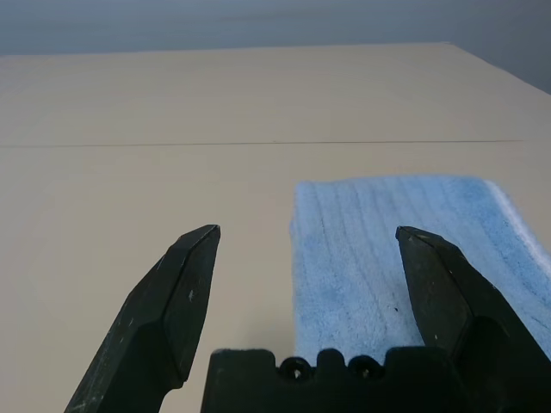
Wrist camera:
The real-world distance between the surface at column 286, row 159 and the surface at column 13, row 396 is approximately 28 cm.
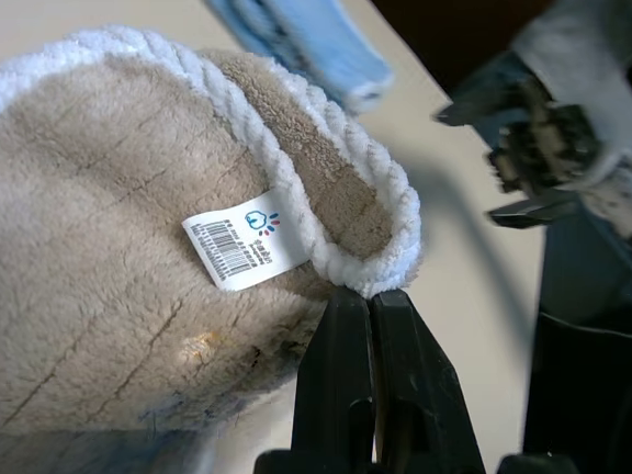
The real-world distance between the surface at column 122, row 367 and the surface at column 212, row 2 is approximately 33 cm.
